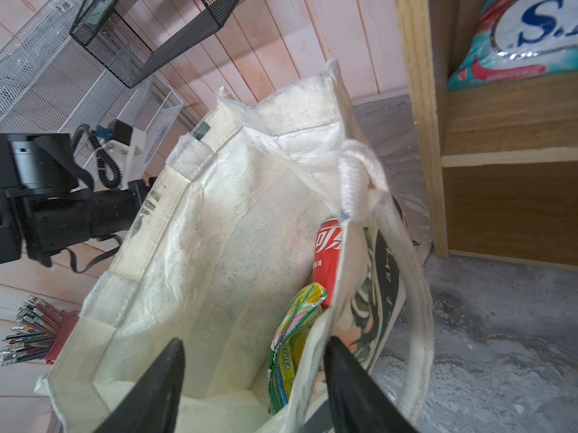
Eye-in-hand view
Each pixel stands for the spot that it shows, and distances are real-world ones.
| the spot at (371,364) to the spot at (106,205) dist | 0.322 meters |
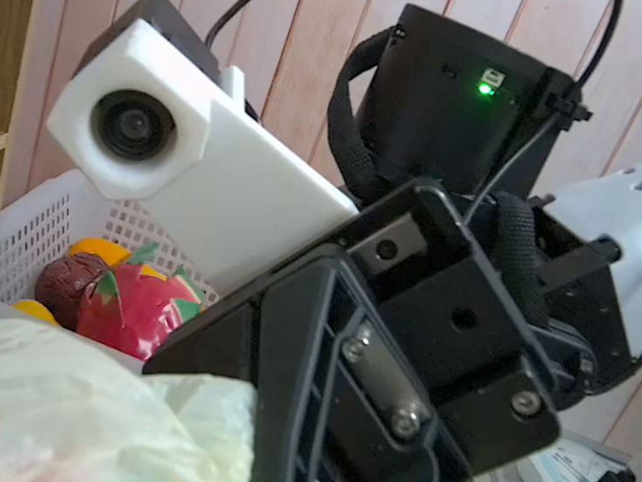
| the spot at (369,159) to the spot at (292,473) dist | 0.133 meters |
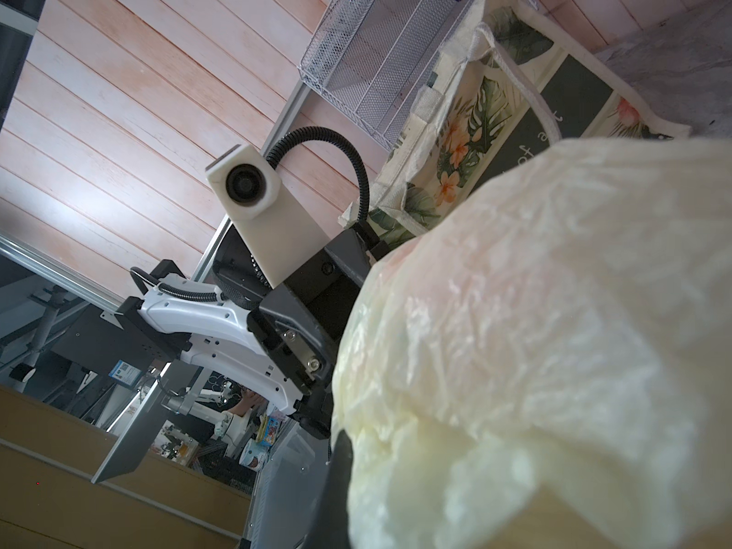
| the spot at (640,128) to the spot at (596,21) dist | 0.382 meters |
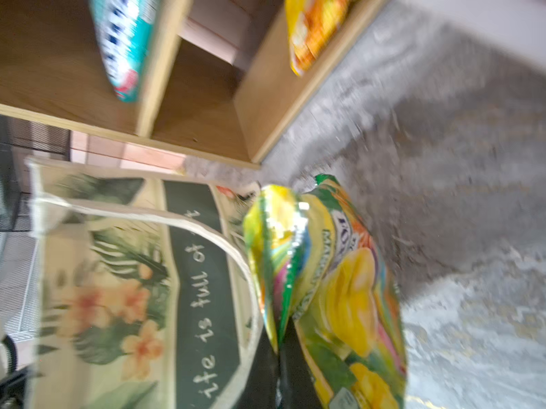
| the spot at (140,18) to the spot at (4,102) dist | 0.131 meters |
